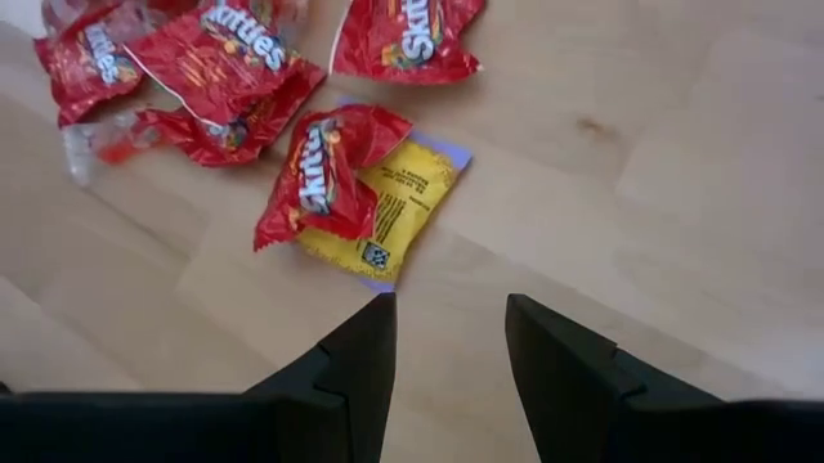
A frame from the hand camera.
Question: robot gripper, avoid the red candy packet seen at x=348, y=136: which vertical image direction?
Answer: Down.

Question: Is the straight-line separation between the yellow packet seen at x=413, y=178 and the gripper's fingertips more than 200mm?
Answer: No.

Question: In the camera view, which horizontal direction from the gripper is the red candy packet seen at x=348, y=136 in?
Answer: Left.

